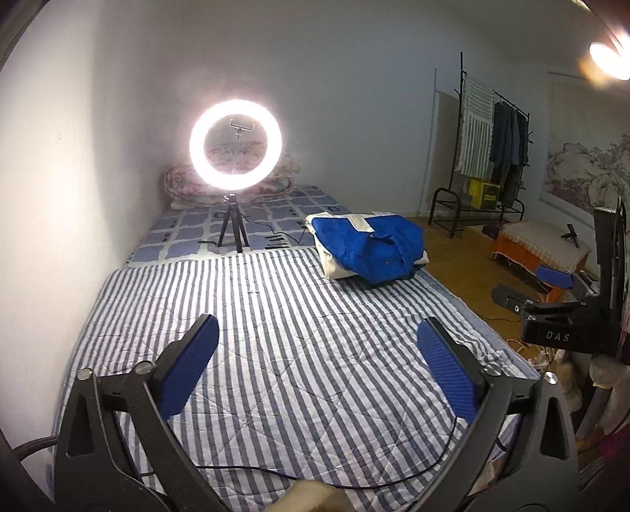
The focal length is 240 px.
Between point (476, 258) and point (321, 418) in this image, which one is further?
point (476, 258)

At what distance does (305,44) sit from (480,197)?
2.248m

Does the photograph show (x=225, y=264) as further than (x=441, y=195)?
No

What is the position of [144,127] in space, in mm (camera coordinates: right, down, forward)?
(-837, -606, 855)

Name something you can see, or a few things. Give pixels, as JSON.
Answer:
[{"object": "thin black cable", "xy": [356, 488]}, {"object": "small black tripod", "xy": [232, 213]}]

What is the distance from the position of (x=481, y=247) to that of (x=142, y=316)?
92.34 inches

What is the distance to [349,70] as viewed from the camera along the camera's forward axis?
164.6 centimetres

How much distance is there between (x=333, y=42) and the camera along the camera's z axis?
148.2 cm

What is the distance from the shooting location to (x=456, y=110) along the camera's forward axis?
212.0cm

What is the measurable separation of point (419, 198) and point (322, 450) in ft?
8.776

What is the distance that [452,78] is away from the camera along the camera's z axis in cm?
191.8

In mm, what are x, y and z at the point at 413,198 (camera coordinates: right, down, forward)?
(1085, -579, 2475)

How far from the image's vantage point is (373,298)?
0.609 meters

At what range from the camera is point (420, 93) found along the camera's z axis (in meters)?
1.935

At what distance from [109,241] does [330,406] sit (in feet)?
2.738

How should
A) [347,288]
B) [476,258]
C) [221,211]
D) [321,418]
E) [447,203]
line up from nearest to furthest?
[321,418] → [347,288] → [221,211] → [476,258] → [447,203]

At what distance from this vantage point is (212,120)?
0.550m

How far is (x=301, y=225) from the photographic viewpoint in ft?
3.537
